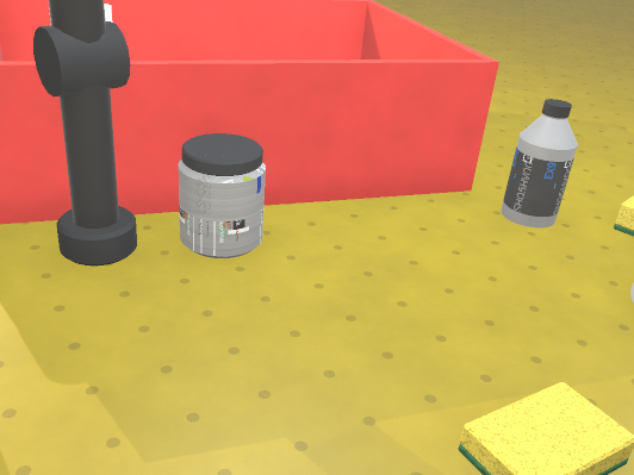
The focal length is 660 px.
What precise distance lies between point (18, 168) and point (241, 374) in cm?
34.4

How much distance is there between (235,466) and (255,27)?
80.4 cm

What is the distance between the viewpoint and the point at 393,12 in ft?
3.421

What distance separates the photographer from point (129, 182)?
0.729 metres

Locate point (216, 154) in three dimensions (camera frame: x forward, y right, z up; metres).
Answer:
(0.645, -0.098, 0.081)

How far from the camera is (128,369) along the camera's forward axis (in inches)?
20.53

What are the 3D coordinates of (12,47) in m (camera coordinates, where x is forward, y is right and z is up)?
(0.978, -0.449, 0.281)

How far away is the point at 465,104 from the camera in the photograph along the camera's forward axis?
2.683 ft

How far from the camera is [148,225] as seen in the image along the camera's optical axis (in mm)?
730

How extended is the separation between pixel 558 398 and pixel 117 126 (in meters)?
0.496

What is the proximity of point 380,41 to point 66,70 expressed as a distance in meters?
0.640

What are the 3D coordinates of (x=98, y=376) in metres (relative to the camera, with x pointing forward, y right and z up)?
(0.511, -0.170, -0.108)

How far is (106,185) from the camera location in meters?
0.629

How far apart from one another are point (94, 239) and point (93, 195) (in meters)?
0.042

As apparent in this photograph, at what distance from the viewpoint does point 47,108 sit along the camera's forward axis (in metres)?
0.664

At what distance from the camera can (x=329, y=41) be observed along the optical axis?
1129 millimetres

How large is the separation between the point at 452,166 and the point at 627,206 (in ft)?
0.695

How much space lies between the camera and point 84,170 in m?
0.613
